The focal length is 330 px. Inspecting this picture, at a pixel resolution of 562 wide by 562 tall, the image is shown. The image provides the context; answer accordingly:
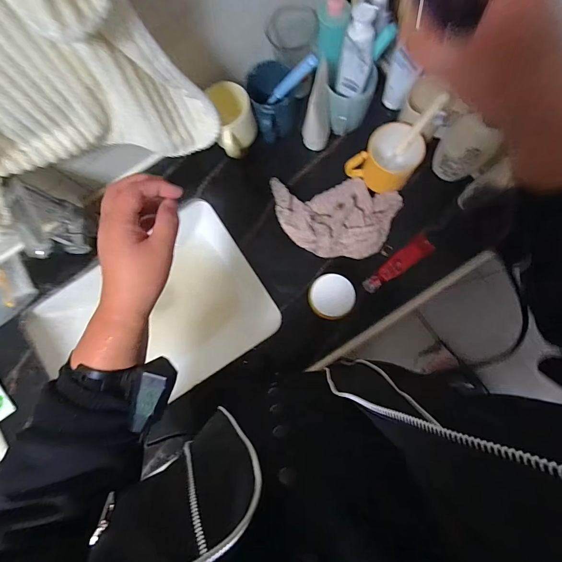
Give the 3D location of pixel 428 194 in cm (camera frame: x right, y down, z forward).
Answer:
(26.8, -15.6, 60.1)

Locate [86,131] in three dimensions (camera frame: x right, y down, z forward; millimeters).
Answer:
(-289, -223, 492)

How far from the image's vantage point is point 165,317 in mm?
739

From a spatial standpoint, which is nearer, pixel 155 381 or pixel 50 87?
pixel 155 381

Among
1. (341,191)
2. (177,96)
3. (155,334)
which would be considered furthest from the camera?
(155,334)

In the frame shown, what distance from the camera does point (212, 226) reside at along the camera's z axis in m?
0.722

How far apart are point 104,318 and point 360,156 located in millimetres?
442

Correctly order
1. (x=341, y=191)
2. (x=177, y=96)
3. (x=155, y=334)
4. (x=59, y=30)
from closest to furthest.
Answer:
(x=59, y=30)
(x=177, y=96)
(x=341, y=191)
(x=155, y=334)

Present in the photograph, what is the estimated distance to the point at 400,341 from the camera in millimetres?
510

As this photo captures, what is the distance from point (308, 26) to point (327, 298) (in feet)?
1.449

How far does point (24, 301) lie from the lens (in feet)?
2.071

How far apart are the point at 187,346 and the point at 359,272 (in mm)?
406

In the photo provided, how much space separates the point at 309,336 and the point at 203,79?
1.597ft

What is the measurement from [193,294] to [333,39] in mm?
544

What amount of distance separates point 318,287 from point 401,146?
0.866 feet

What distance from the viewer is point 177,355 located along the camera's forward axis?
28.78 inches

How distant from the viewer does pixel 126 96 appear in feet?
1.393

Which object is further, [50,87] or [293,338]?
[293,338]

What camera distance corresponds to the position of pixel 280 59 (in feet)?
1.854

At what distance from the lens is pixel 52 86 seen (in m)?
0.408

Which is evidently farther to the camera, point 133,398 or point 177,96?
point 177,96

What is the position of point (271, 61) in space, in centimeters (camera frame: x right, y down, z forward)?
(-1.6, -37.5, 56.5)

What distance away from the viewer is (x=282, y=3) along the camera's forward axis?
1.676 ft
